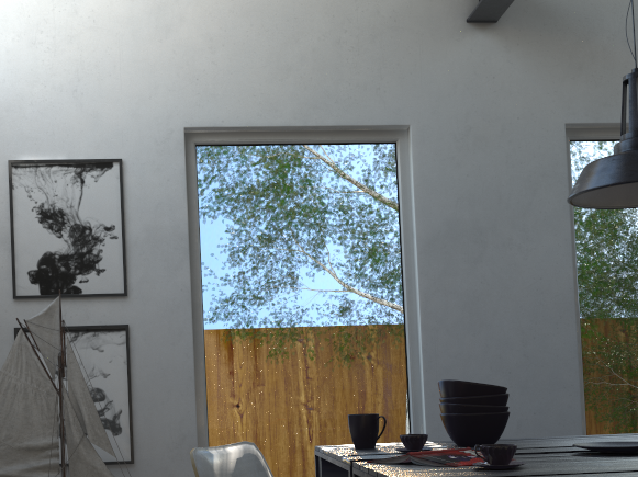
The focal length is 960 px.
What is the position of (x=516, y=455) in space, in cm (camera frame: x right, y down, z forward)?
(52, 58, 252)

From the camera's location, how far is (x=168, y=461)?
3919mm

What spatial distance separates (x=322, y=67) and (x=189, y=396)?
1539 millimetres

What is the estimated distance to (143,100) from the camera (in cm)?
416

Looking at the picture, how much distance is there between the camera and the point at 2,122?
4065 millimetres

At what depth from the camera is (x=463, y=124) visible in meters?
4.33

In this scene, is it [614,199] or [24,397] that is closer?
[614,199]

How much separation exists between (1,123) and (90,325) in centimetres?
92

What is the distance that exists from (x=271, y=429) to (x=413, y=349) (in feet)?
2.34

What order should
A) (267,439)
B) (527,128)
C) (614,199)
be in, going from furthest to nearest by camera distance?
(527,128)
(267,439)
(614,199)

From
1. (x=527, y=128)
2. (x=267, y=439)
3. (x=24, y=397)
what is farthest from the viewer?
(x=527, y=128)

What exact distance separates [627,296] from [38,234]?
2.59 m

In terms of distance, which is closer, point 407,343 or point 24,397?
point 24,397

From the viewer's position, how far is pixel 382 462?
2.40 m

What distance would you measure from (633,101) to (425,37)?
1.62 meters

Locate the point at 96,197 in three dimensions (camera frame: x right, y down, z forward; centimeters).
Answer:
(-93, -17, 405)

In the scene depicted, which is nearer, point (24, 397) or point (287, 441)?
point (24, 397)

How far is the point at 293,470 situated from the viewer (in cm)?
407

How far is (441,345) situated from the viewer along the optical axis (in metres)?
4.15

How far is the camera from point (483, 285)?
422cm

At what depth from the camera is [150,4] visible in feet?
13.9

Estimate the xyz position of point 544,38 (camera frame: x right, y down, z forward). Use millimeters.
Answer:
(1002, -870, 4439)

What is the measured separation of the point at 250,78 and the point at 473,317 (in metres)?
1.40
